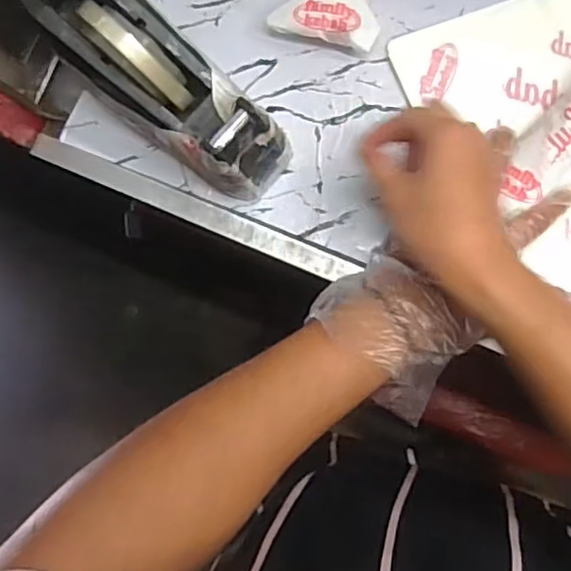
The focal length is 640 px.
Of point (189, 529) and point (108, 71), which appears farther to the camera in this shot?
point (108, 71)

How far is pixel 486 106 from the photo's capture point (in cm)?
48.4

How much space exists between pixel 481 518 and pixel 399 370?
11.4 cm

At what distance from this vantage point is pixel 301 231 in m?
0.501

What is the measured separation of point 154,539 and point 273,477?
0.241ft

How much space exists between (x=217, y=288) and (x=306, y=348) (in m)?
1.117

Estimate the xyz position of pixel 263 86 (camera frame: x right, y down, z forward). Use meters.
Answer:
(-0.016, -0.165, 0.510)

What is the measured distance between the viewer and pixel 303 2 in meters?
0.474

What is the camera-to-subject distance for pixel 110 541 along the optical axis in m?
0.357

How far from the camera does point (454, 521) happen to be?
0.412 meters

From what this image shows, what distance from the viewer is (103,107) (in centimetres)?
53.1

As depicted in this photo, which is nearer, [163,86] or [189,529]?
[189,529]

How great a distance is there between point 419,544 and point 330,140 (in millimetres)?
295

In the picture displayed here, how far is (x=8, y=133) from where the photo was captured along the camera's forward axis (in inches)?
19.60

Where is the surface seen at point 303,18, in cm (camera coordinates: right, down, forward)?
(1.5, -21.0, 47.8)

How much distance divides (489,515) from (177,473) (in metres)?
0.203

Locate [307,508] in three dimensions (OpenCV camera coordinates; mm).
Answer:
(16, 137, 419)

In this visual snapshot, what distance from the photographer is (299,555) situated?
14.31 inches

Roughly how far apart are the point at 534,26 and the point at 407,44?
0.104 metres

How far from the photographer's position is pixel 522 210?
1.485ft

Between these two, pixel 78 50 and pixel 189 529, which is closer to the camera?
pixel 189 529
